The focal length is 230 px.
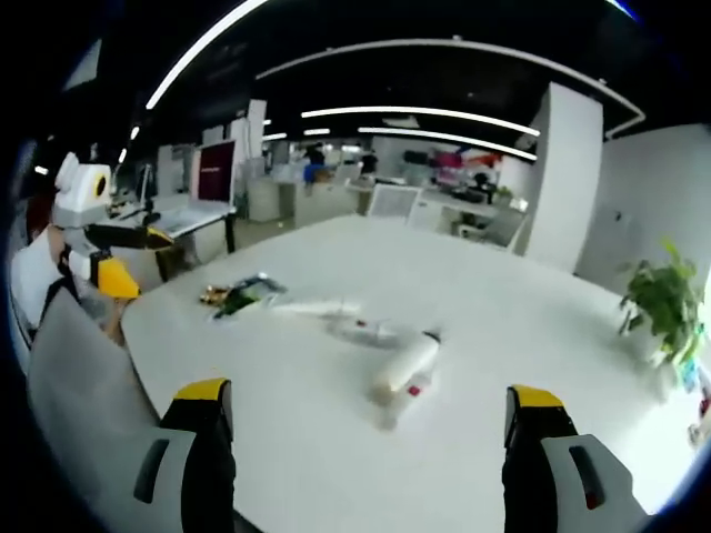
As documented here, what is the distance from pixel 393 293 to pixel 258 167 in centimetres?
386.9

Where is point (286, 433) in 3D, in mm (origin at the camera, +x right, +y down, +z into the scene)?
(-99, 185, 222)

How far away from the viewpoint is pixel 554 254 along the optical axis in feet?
7.28

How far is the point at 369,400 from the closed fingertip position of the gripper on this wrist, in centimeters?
19.2

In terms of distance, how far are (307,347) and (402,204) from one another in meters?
1.81

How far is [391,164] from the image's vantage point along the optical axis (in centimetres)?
423.6

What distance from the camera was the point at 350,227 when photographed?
1047mm

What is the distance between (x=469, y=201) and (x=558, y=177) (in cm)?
135.6

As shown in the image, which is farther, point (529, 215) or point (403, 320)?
point (529, 215)

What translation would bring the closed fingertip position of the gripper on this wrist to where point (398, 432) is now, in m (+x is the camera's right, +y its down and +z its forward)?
(0.023, 0.134, 0.114)

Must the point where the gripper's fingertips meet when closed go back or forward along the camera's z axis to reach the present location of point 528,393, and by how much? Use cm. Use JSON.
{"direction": "back", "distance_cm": 4.6}

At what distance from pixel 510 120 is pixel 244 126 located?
505.9 cm

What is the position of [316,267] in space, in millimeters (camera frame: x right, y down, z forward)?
(-148, -29, 638)

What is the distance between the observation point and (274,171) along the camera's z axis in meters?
3.21

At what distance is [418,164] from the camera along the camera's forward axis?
4.12 metres

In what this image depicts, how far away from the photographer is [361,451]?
21.6cm

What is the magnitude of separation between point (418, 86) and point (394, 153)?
1484 mm

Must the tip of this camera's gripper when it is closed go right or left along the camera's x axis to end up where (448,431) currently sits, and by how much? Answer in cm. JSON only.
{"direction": "right", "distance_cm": 8.9}

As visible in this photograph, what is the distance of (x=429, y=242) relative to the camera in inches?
37.20

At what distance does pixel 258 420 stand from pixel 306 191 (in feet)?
9.97

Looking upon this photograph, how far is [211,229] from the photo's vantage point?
4.932ft

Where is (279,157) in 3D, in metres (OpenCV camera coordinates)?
(-1.886, -2.517, 4.195)

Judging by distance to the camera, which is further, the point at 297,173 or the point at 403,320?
the point at 297,173

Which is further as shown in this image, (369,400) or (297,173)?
(297,173)

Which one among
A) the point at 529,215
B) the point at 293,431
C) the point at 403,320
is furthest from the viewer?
the point at 529,215

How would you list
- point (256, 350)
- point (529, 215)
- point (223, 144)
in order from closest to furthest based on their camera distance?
point (256, 350), point (223, 144), point (529, 215)

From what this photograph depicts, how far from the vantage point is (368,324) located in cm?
39.2
